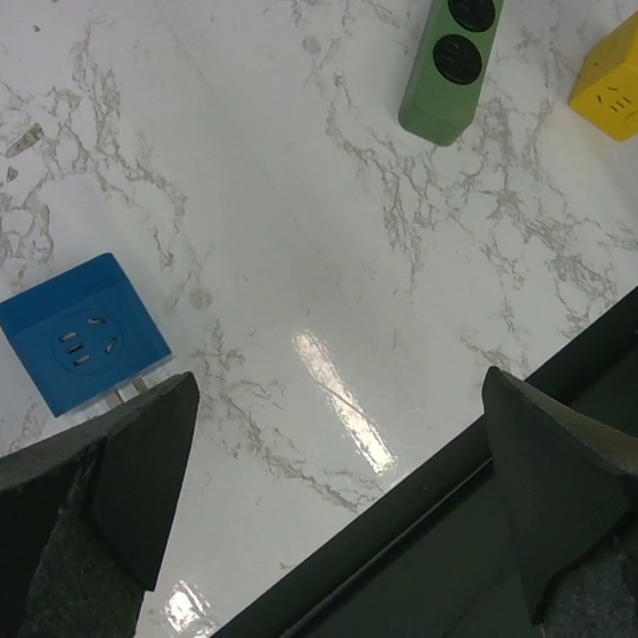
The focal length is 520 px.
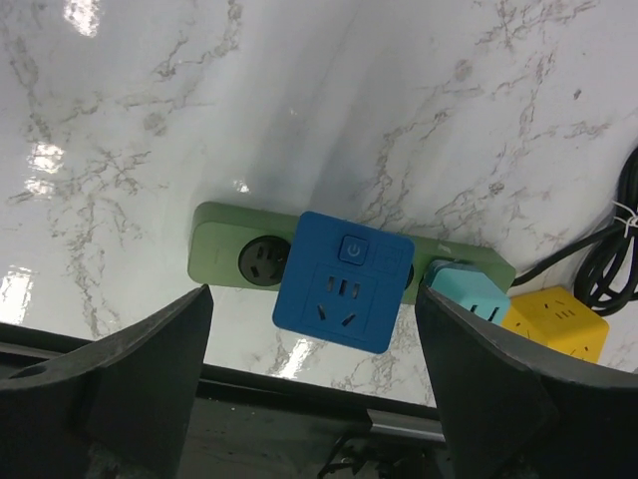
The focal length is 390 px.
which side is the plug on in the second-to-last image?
Left.

